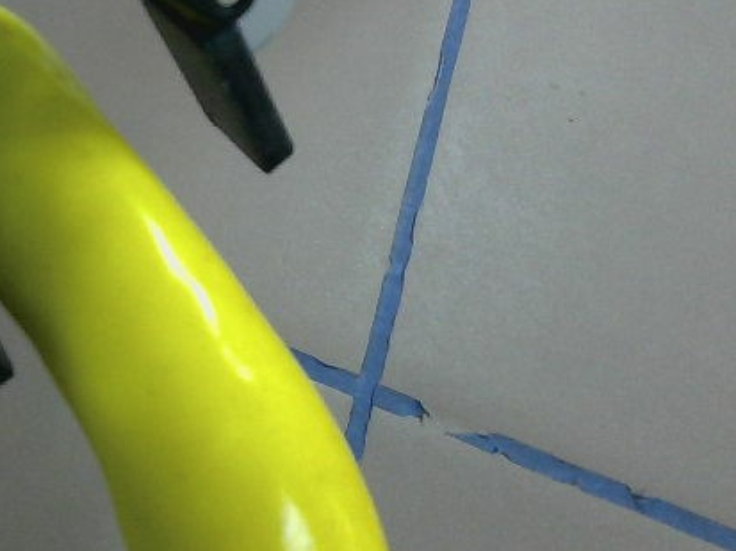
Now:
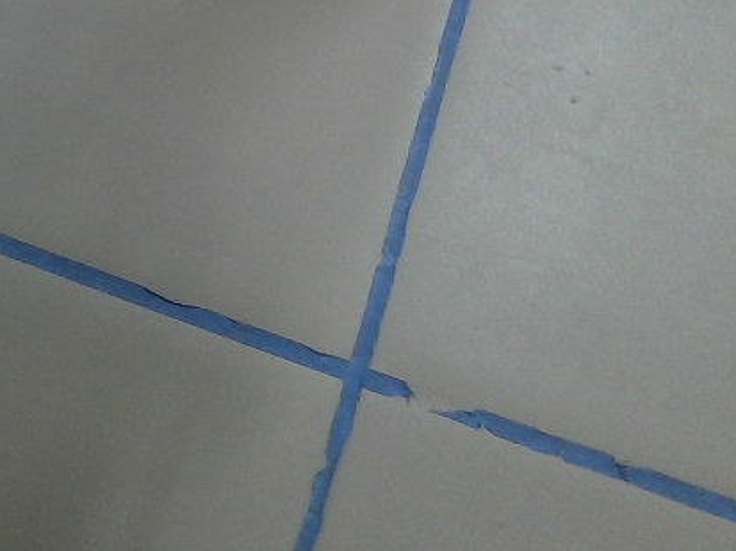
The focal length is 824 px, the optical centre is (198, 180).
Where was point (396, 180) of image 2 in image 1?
[401, 186]
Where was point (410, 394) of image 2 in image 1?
[424, 415]
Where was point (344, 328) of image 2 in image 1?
[354, 341]
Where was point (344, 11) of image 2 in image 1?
[344, 9]
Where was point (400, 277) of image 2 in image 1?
[408, 288]
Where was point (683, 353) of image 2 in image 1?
[687, 379]
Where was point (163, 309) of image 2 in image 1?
hidden
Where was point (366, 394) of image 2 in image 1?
[377, 413]
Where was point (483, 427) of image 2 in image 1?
[500, 452]
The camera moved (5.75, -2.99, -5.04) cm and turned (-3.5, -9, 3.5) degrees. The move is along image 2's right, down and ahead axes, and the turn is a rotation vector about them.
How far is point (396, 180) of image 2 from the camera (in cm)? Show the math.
In image 1: (401, 186)
Lens distortion: small
With the camera's turn undone = (401, 186) rotated by (3.5, 9, -3.5) degrees = (544, 117)
Parallax in x = 544 - 396 = 148 px
Pixels from centre = 544 - 198 = 346 px
Depth = (focal length × move right - pixels from centre × move ahead) / parallax = (824 × 5.75 - 346 × (-5.04)) / 148 = (4738 - (-1743.84)) / 148 = 6481.84 / 148 = 43.8 cm
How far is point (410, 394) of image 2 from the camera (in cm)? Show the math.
In image 1: (424, 415)
Lens distortion: small
With the camera's turn undone = (424, 415) rotated by (3.5, 9, -3.5) degrees = (579, 355)
Parallax in x = 579 - 410 = 169 px
Pixels from centre = 579 - 198 = 381 px
Depth = (focal length × move right - pixels from centre × move ahead) / parallax = (824 × 5.75 - 381 × (-5.04)) / 169 = (4738 - (-1920.24)) / 169 = 6658.24 / 169 = 39.4 cm
